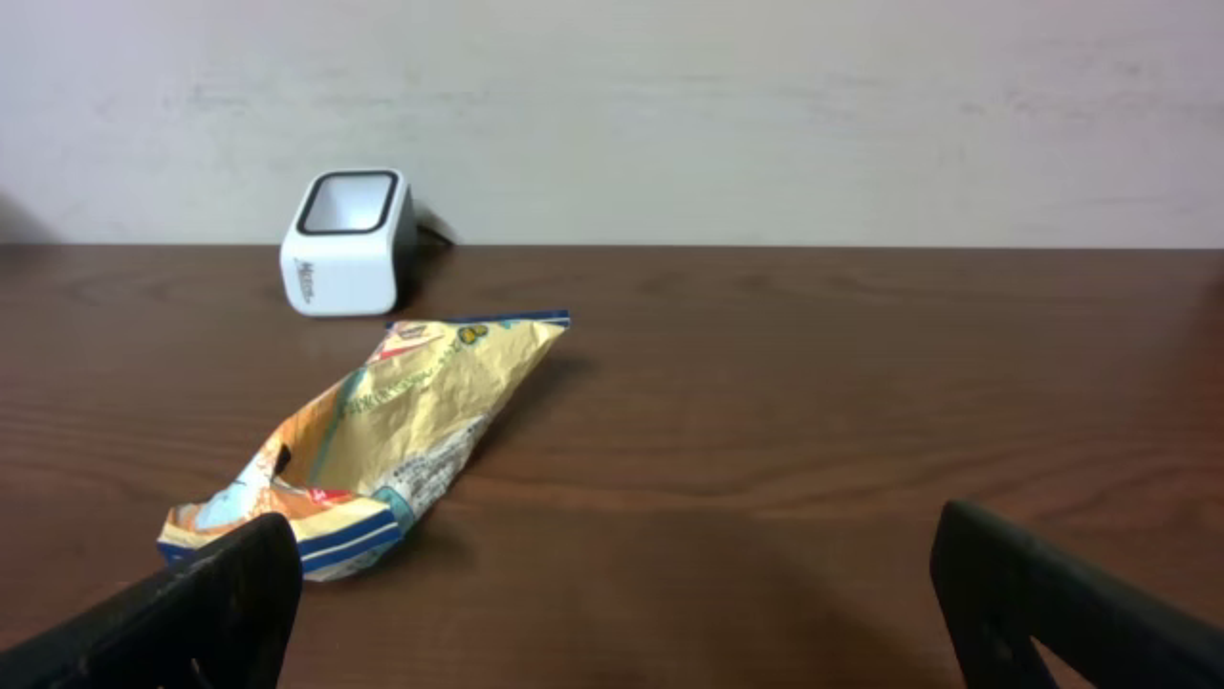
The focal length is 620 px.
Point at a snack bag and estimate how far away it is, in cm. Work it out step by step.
Location: (358, 462)
Edges: (329, 390), (427, 507)
Span in the image = √((427 - 329)² + (507 - 390)²) = 153 px
Actual span ≈ 7.7 cm
Distance = focal length × actual span / span in the image = 620 × 7.7 / 153 = 31.2 cm
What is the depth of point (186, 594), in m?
0.07
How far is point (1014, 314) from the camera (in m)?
0.47
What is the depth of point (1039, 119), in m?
0.53
